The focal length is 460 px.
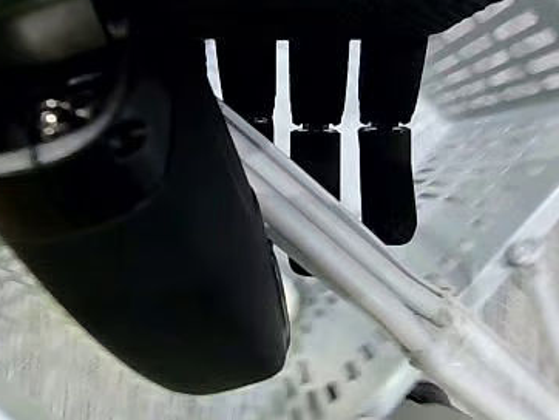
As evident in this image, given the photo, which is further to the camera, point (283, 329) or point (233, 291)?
point (283, 329)

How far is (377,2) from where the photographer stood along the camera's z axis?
0.204ft

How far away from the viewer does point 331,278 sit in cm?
12.3

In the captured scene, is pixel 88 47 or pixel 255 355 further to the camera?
pixel 255 355

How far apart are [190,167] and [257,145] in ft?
0.176

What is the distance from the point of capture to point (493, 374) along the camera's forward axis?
142 millimetres

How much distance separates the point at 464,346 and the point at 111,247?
0.110m

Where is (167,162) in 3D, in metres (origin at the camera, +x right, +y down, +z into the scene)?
(-0.015, -0.006, 0.061)

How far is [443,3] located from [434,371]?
10.8cm

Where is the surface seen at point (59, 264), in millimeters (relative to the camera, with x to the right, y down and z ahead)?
(-30, 7, 63)

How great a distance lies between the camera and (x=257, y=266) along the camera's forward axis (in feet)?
0.285

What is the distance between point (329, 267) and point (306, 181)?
2.3 cm

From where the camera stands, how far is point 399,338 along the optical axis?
0.134 meters

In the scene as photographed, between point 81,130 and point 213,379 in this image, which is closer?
point 81,130

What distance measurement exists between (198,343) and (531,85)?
36.3cm

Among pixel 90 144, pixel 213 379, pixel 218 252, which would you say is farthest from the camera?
pixel 213 379

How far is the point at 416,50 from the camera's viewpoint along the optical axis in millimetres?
112

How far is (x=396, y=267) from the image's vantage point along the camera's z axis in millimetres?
125

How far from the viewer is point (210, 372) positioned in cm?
9.4

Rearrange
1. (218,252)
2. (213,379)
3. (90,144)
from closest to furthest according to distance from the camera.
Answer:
(90,144)
(218,252)
(213,379)

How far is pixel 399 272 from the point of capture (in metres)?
0.126

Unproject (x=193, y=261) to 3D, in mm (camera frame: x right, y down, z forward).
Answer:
(-13, 8, 72)

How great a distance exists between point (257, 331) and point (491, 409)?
0.313ft
